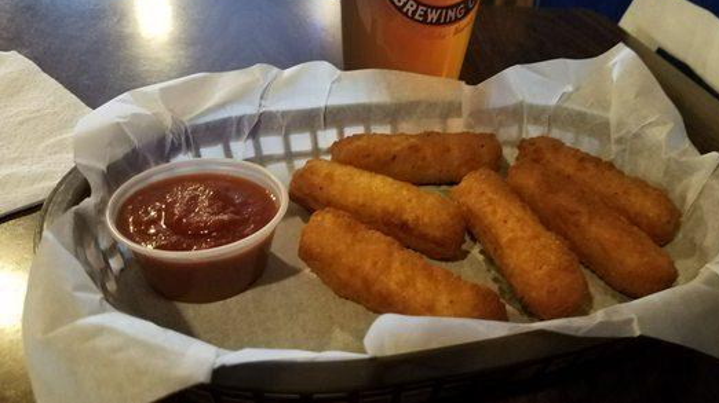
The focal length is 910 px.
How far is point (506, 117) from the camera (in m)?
0.412
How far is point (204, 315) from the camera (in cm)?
31.8
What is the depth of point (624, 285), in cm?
34.3
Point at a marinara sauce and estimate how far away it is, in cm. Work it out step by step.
Pixel: (196, 212)
Endpoints: (116, 222), (277, 204)
Apparent size = √((277 − 116)² + (222 − 204)²) = 162 px
Real size ≈ 5.7 cm
Depth = focal length × real size / apparent size = 910 × 5.7 / 162 = 32.0 cm
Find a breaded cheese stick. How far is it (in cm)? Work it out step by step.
Pixel: (387, 271)
Endpoints: (302, 235), (506, 318)
Apparent size = √((506 − 302)² + (318 − 235)²) = 220 px
Real size ≈ 7.9 cm
Depth = focal length × real size / apparent size = 910 × 7.9 / 220 = 32.7 cm
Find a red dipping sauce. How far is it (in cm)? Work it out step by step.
Pixel: (199, 226)
Endpoints: (110, 231), (283, 216)
Apparent size = √((283 − 110)² + (231 − 216)²) = 174 px
Real size ≈ 6.1 cm
Depth = focal length × real size / apparent size = 910 × 6.1 / 174 = 31.9 cm
